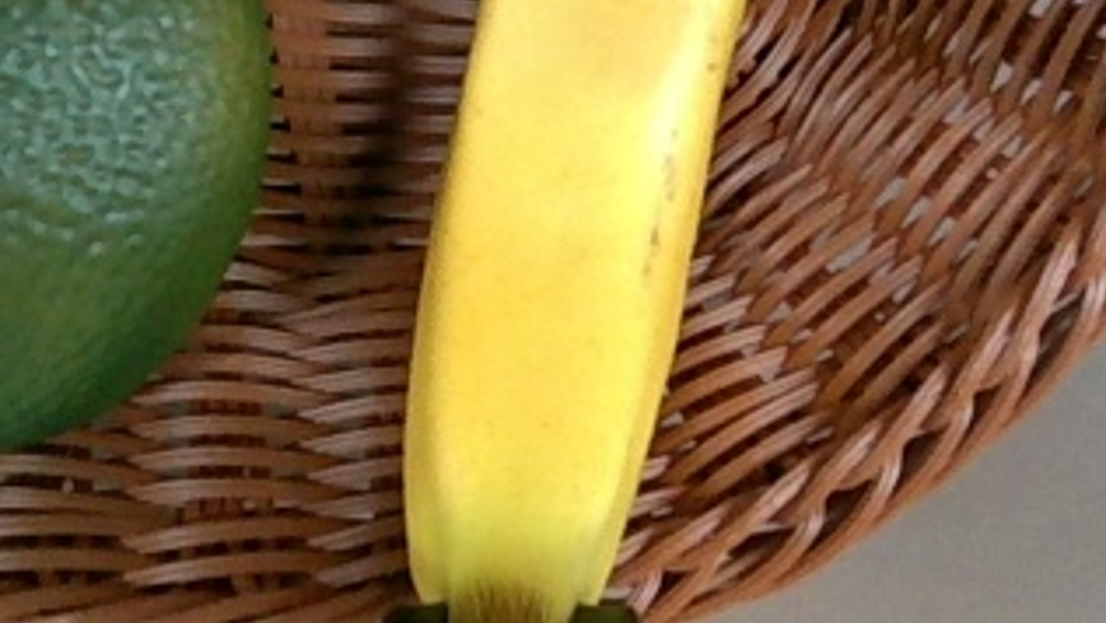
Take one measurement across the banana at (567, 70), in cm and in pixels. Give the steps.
Physical span ≈ 2.8 cm
Opposite edges: (473, 49), (716, 105)
Apparent span = sqrt((716 - 473)^2 + (105 - 49)^2) = 249 px
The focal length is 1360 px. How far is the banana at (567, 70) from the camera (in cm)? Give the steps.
Depth = focal length * physical span / apparent span = 1360 * 2.8 / 249 = 15.3 cm
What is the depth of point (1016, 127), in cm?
18.6
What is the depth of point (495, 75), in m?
0.155
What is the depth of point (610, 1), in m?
0.153
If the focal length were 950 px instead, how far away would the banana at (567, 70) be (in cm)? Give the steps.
Depth = focal length * physical span / apparent span = 950 * 2.8 / 249 = 10.7 cm
